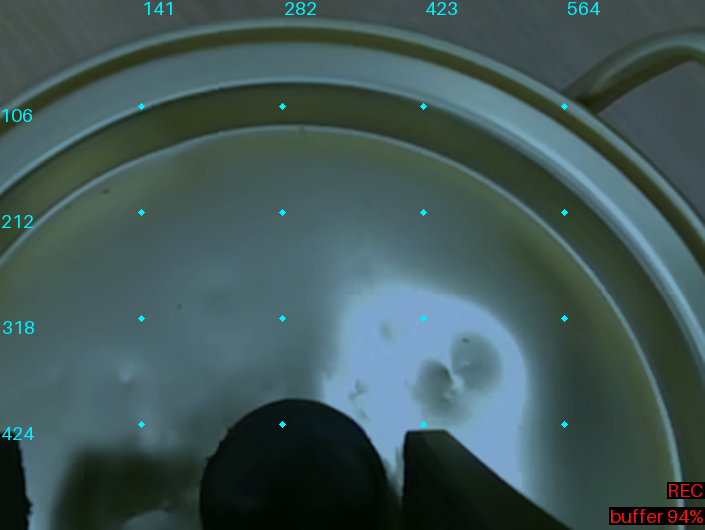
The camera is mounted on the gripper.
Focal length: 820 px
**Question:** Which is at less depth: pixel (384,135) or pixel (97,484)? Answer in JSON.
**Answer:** {"result": "pixel (97,484)"}

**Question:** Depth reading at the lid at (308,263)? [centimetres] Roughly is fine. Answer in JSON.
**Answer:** {"result_cm": 15}

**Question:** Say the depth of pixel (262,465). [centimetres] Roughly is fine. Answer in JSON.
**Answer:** {"result_cm": 11}

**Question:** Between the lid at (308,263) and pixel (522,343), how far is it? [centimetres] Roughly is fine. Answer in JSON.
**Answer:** {"result_cm": 4}

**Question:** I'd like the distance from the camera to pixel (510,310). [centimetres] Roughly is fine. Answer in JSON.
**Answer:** {"result_cm": 15}

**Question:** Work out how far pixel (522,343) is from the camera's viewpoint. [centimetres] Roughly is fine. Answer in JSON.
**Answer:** {"result_cm": 15}

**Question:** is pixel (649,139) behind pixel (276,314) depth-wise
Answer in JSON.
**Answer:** {"result": true}

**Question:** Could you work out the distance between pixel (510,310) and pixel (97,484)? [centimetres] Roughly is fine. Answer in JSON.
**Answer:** {"result_cm": 8}

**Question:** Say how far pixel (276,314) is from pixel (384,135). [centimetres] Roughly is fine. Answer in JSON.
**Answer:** {"result_cm": 4}

